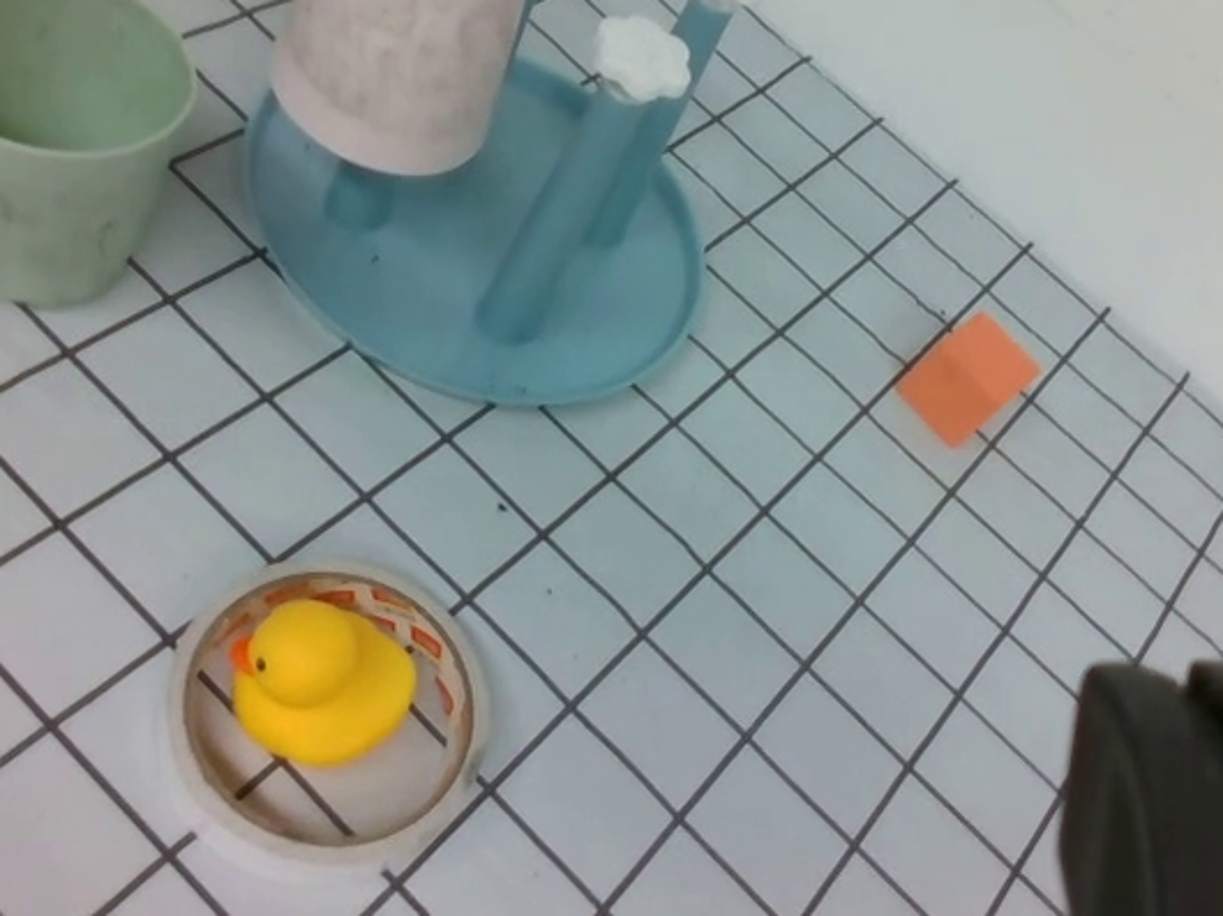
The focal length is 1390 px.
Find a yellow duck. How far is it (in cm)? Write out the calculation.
Pixel: (319, 681)
Opposite edges: (259, 744), (377, 626)
Size in the image = √((377 - 259)² + (744 - 626)²) = 167 px
True size ≈ 4.5 cm
Depth = focal length · true size / size in the image = 1390 · 4.5 / 167 = 37.5 cm
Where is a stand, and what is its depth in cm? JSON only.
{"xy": [582, 319], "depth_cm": 53.4}
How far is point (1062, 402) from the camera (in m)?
0.624
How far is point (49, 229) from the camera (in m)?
0.411
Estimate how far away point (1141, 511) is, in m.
0.602
